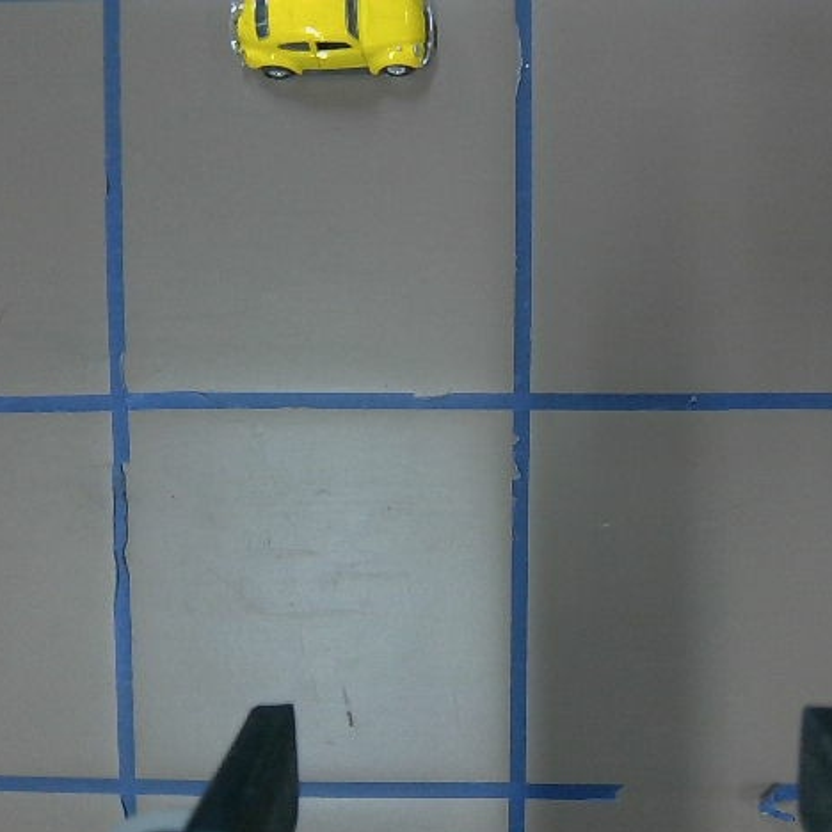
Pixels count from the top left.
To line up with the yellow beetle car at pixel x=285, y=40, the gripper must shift left.
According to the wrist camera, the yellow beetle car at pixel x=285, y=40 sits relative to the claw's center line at 24.2cm up.
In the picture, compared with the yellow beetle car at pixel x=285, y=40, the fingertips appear lower.
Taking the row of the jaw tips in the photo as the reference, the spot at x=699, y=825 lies below it.
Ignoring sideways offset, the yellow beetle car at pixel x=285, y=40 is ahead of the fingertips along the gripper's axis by 32.3cm.
